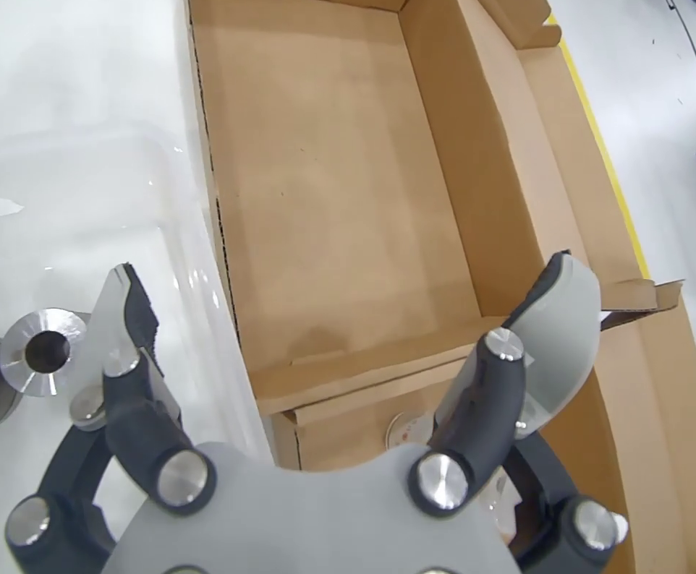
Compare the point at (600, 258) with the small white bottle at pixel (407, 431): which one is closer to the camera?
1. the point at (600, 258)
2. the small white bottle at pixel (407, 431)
2. the small white bottle at pixel (407, 431)
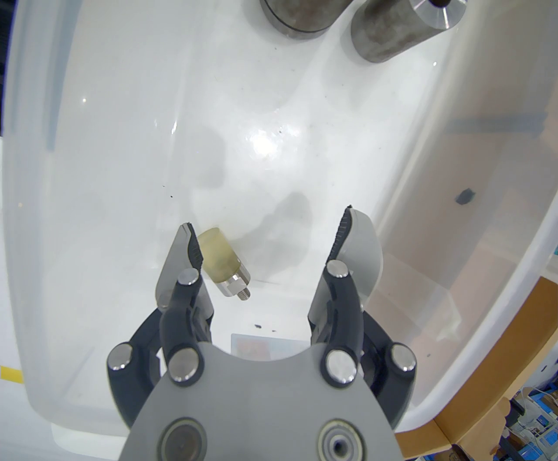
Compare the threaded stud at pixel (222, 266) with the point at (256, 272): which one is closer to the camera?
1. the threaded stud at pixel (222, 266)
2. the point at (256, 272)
1. the threaded stud at pixel (222, 266)
